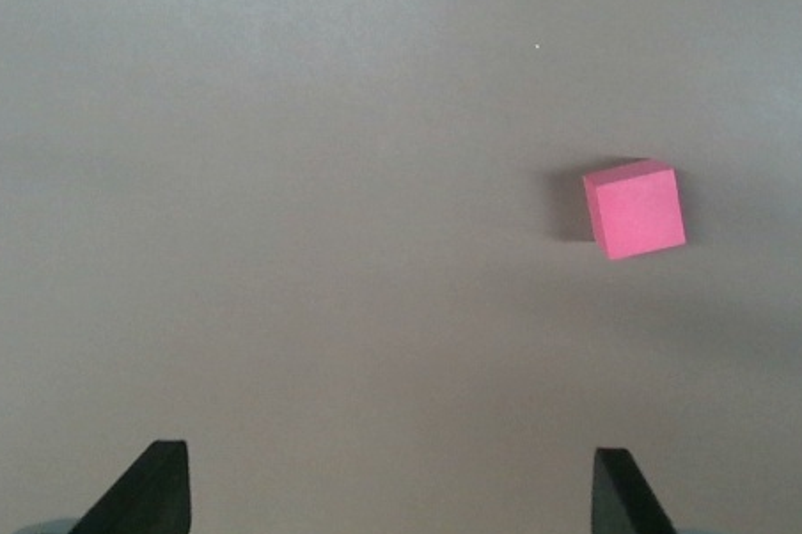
> how wide the pink cube is (centimeters)?
6.5 cm.
> From the camera, how far is the pink cube (centimeters)?
51.8 cm.
